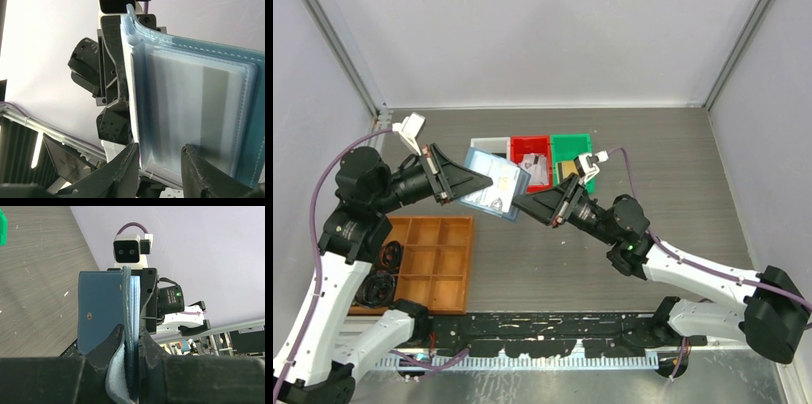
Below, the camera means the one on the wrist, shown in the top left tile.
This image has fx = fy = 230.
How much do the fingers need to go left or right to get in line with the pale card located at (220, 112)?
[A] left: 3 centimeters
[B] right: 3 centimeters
[B]
